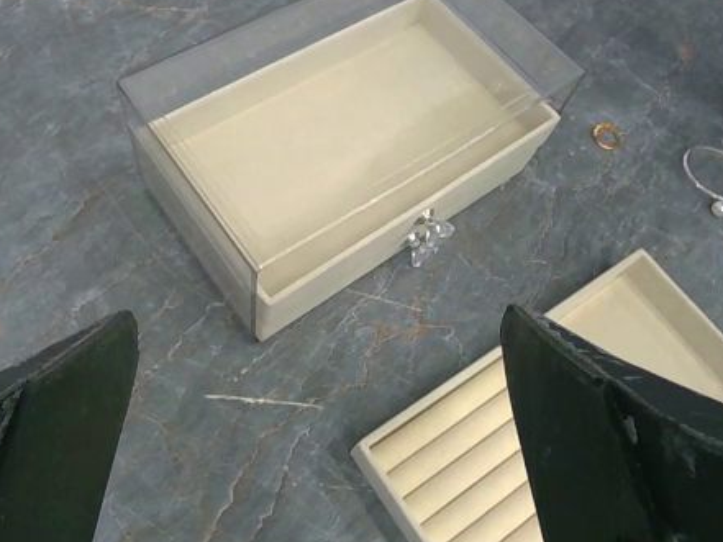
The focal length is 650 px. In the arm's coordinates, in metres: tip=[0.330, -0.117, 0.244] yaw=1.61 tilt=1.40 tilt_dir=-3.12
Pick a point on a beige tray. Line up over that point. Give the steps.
Beige tray: at (443, 469)
Going straight down, the gripper lands at: (295, 489)
Gap right in the picture ≈ 0.080 m
Gap up in the picture ≈ 0.009 m
Picture right, in the arm's axes = (cos(yaw), sin(yaw)) = (cos(1.61), sin(1.61)) = (-0.039, 0.999)
Picture up, in the arm's axes = (-sin(yaw), cos(yaw)) = (-0.999, -0.039)
Move = gap right * picture right + gap up * picture up = 0.080 * (-0.039, 0.999) + 0.009 * (-0.999, -0.039) = (-0.012, 0.080) m
New position = tip + move = (0.330, -0.117) + (-0.012, 0.080) = (0.318, -0.037) m
Distance to move = sqrt((-0.012)^2 + 0.080^2) = 0.081 m
Lined up to begin with (within 0.02 m)? 0.081 >= 0.02, so no
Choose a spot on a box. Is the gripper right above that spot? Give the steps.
Box: at (312, 143)
Going straight down, the gripper lands at: (295, 489)
Gap right in the picture ≈ 0.007 m
Gap up in the picture ≈ 0.200 m
Picture right, in the arm's axes = (cos(yaw), sin(yaw)) = (cos(1.61), sin(1.61)) = (-0.039, 0.999)
Picture up, in the arm's axes = (-sin(yaw), cos(yaw)) = (-0.999, -0.039)
Move = gap right * picture right + gap up * picture up = 0.007 * (-0.039, 0.999) + 0.200 * (-0.999, -0.039) = (-0.200, -0.001) m
New position = tip + move = (0.330, -0.117) + (-0.200, -0.001) = (0.130, -0.118) m
Distance to move = sqrt((-0.200)^2 + (-0.001)^2) = 0.200 m
Lined up (within 0.02 m)? 0.200 >= 0.02, so no
